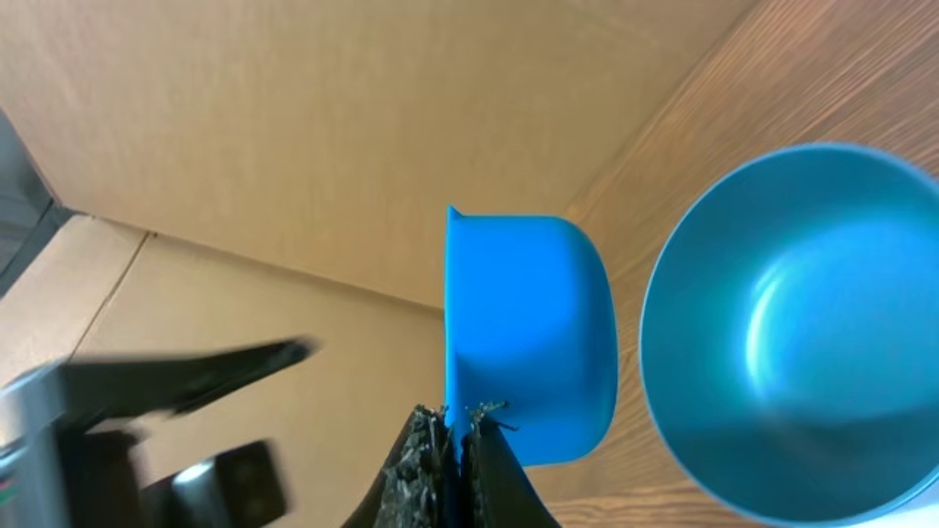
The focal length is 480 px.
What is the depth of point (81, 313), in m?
0.751
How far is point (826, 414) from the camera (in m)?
0.240
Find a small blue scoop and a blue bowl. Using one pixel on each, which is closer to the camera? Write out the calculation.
Small blue scoop: pixel (533, 352), depth ~ 11.8 cm
Blue bowl: pixel (790, 329), depth ~ 26.7 cm
Compare the depths: 11.8 < 26.7
Closer: small blue scoop
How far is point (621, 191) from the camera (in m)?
0.544
